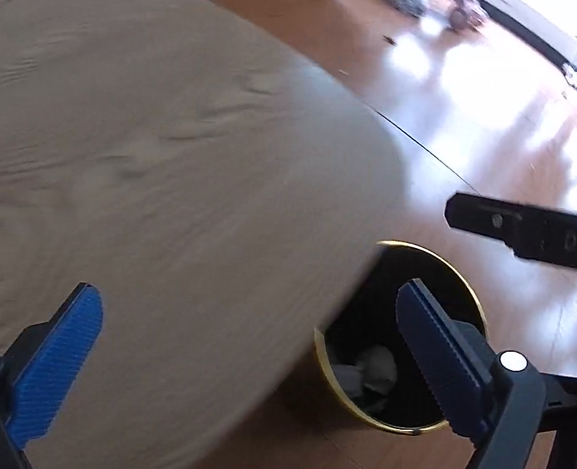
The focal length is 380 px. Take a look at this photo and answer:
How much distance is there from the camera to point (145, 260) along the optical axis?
185 mm

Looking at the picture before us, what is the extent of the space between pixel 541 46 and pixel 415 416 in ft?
10.186

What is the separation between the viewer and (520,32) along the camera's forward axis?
2.308 m

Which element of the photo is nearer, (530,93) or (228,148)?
(228,148)

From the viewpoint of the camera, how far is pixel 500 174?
3.595ft

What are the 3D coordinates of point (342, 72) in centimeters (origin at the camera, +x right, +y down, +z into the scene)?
(18.9, -52.9, 116.3)

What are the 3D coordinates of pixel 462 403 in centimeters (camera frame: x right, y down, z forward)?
(3.9, 3.8, 7.2)

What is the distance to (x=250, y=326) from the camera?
0.597 ft

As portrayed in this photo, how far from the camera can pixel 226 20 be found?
1.122ft

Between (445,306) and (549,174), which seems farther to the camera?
(549,174)

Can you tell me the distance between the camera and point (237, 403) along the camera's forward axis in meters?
0.160

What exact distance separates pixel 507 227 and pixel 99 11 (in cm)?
40.0

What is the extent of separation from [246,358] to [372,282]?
0.398 metres

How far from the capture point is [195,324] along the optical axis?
17.5 cm

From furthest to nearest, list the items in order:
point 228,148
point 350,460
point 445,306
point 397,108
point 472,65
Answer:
point 472,65 → point 397,108 → point 350,460 → point 445,306 → point 228,148

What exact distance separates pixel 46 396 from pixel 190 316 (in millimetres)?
110

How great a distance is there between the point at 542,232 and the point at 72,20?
414 millimetres

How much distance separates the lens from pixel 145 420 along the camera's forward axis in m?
0.144

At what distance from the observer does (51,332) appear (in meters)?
0.075

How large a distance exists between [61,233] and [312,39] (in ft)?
4.296

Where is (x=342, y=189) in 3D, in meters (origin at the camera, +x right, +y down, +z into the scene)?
(0.036, -0.029, 0.248)

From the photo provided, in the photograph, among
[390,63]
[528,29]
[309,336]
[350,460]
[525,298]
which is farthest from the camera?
[528,29]

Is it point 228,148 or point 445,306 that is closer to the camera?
point 228,148
